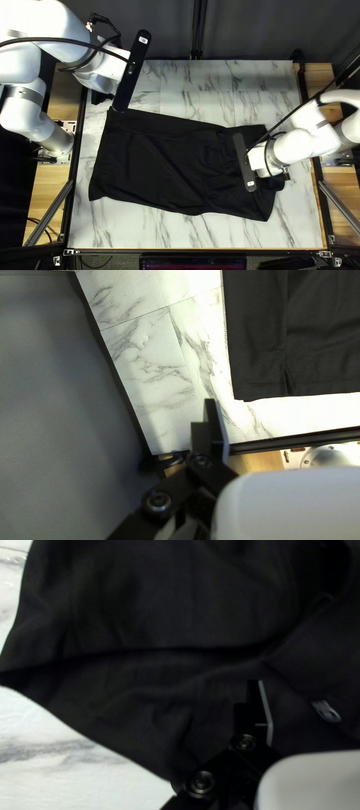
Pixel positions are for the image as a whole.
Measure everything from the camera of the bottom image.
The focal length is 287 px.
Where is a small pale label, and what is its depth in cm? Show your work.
Position in the image: (327, 710)
Edges: (315, 700), (337, 722)
Apparent span = sqrt((337 - 315)**2 + (722 - 700)**2) = 31 px
Real span ~ 2.1 cm
Depth = focal length * real span / apparent span = 287 * 2.1 / 31 = 19.4 cm
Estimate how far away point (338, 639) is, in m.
0.17
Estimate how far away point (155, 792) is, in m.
0.24
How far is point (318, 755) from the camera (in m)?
0.08
